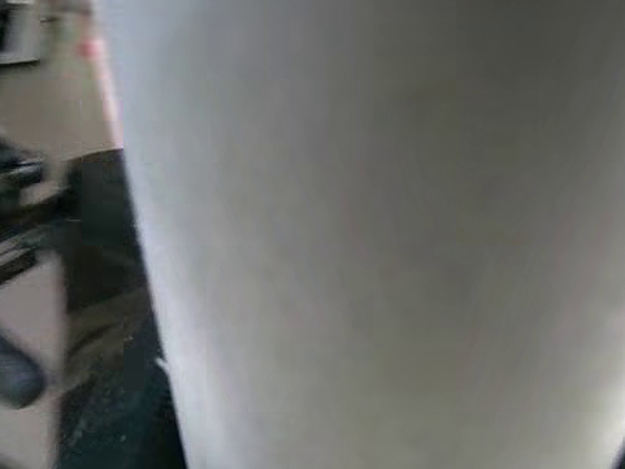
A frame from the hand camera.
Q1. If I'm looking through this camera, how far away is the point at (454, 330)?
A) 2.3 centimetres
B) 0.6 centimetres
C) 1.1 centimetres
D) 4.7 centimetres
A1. D

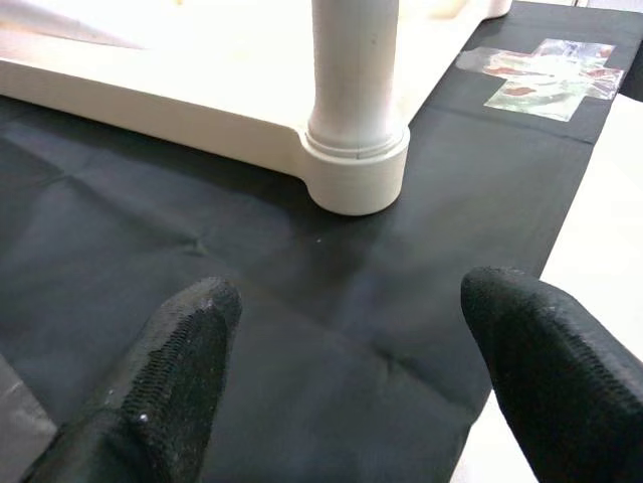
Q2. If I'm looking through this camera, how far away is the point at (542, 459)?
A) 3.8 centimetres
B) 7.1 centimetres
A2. B

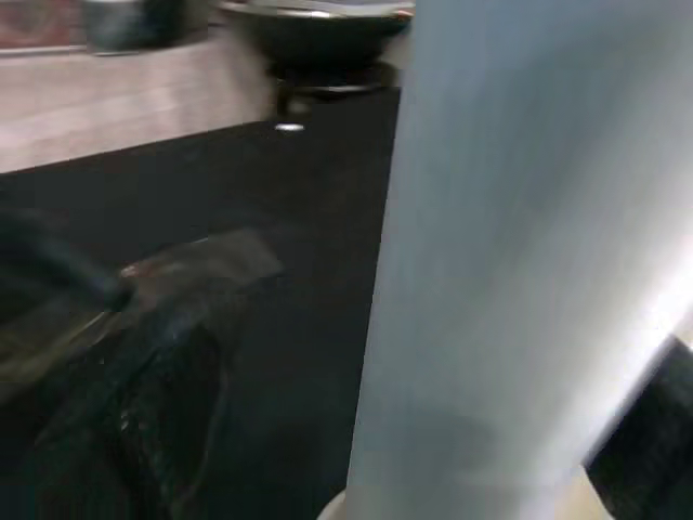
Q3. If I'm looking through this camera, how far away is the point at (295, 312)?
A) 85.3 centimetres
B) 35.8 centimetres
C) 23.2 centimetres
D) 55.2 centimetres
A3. C

